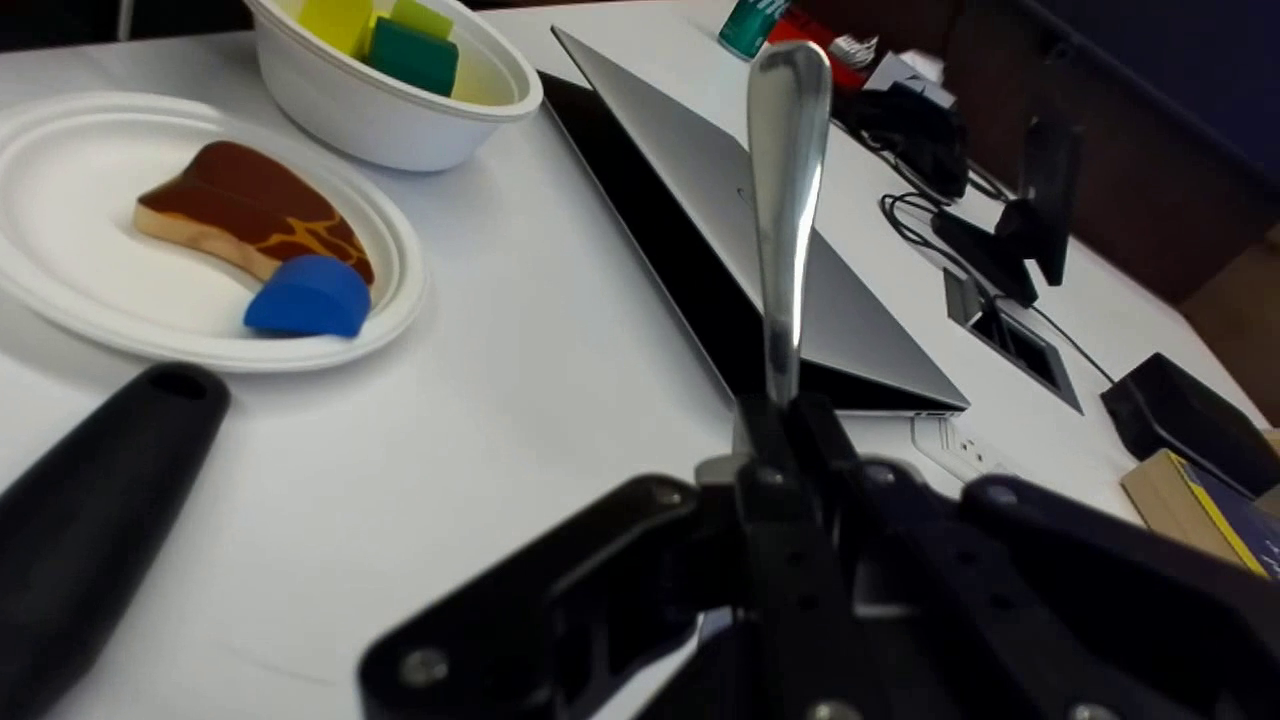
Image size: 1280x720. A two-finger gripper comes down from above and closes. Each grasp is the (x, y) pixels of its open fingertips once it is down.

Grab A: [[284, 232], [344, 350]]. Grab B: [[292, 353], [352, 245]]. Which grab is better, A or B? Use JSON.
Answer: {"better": "B", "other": "slips"}

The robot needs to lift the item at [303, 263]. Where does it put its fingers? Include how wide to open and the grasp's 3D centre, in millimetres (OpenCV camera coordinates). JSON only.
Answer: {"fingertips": [[251, 324], [371, 265]], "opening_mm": 63, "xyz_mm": [-115, -25, 260]}

